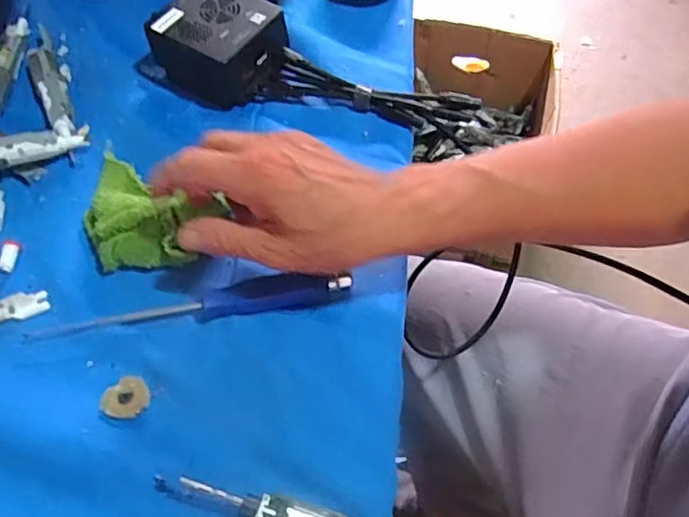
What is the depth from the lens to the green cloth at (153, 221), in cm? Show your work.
Opposite edges: (102, 162), (229, 210)
True size parallel to the image plane ≈ 8.7 cm
Apparent size = √((229 - 102)² + (210 - 162)²) = 136 px
Focal length ≈ 600 px
Distance from the camera = focal length · true size / apparent size = 600 · 8.7 / 136 = 38.4 cm
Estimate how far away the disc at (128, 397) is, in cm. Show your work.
Opposite edges: (100, 397), (151, 397)
True size parallel to the image plane ≈ 2.8 cm
Apparent size = 151 - 100 = 51 px
Distance from the camera = focal length · true size / apparent size = 600 · 2.8 / 51 = 32.9 cm
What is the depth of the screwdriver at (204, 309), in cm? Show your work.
Opposite edges: (28, 334), (346, 295)
True size parallel to the image plane ≈ 19.6 cm
Apparent size = √((346 - 28)² + (334 - 295)²) = 320 px
Distance from the camera = focal length · true size / apparent size = 600 · 19.6 / 320 = 36.8 cm
